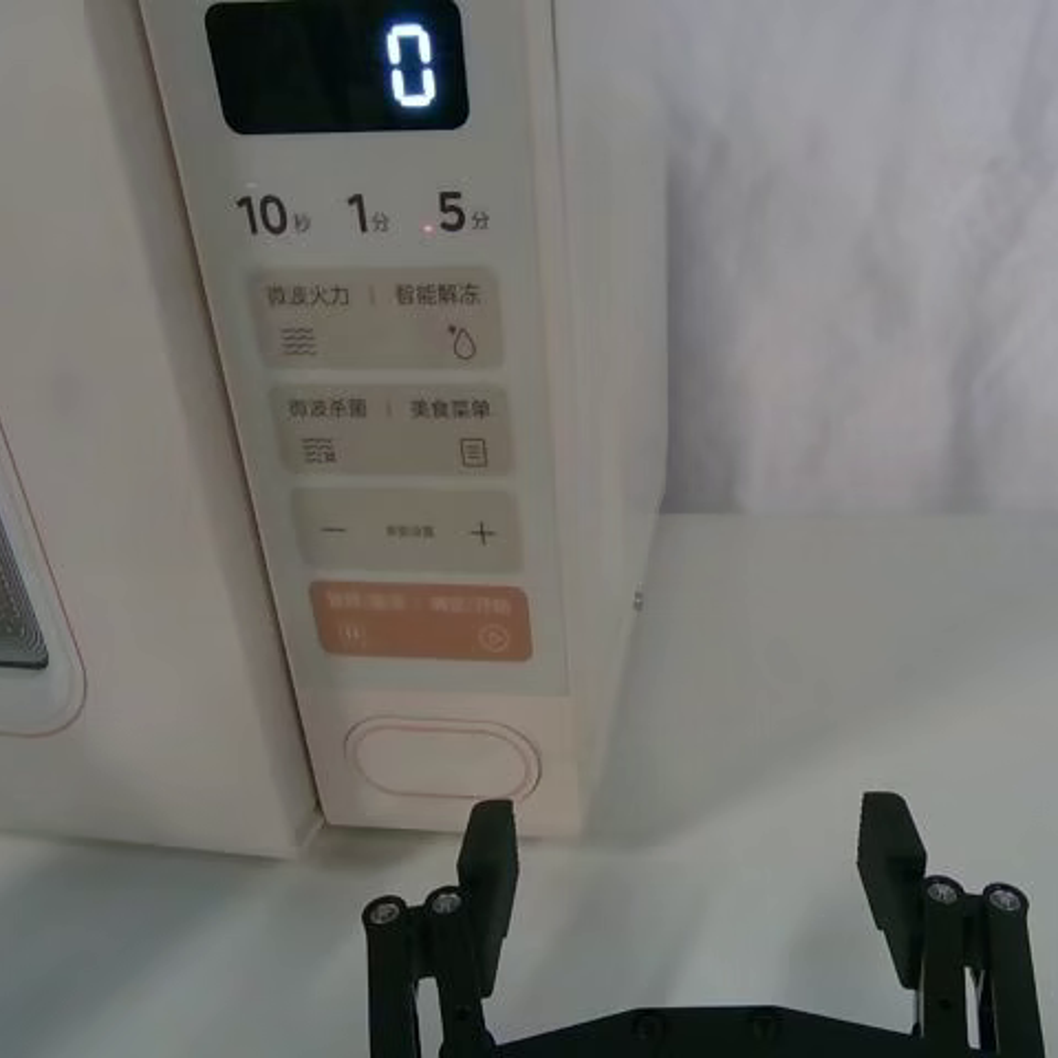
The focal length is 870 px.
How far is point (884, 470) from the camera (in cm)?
55.9
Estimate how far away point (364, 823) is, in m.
0.260
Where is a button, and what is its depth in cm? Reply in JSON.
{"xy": [444, 761], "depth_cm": 24.5}
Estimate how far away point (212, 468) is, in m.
0.212
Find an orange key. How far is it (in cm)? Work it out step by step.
Pixel: (422, 622)
Opposite edges: (315, 618), (531, 624)
Span in the image = √((531 - 315)² + (624 - 618)²) = 216 px
True span ≈ 5.8 cm
Depth = focal length × true span / span in the image = 870 × 5.8 / 216 = 23.4 cm
